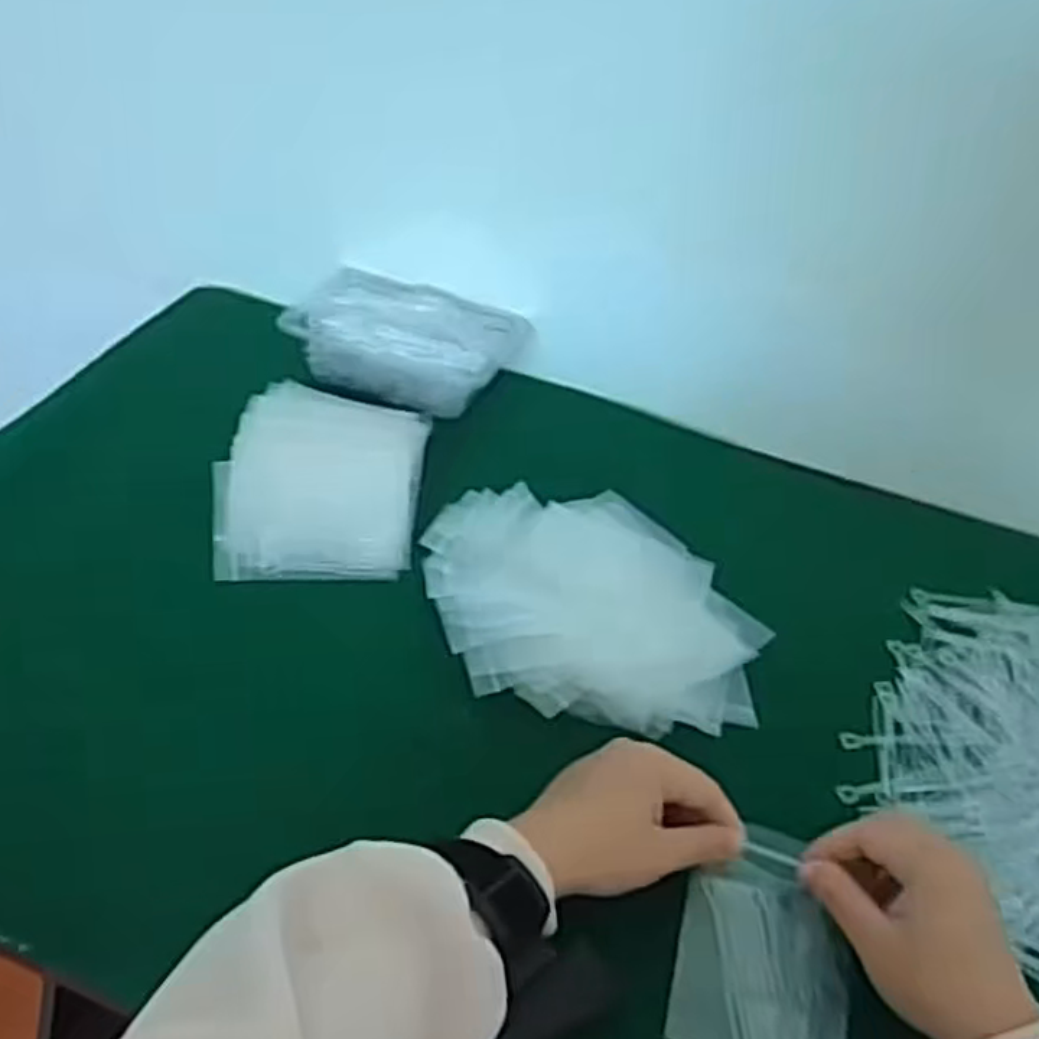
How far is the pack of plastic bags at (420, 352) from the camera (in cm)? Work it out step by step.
Edge pixels: (284, 310), (499, 370)
Real size ≈ 18.5 cm
Size in the image = √((499 - 284)² + (370 - 310)²) = 223 px
Focal length ≈ 1010 px
Distance from the camera = focal length × real size / size in the image = 1010 × 18.5 / 223 = 83.8 cm
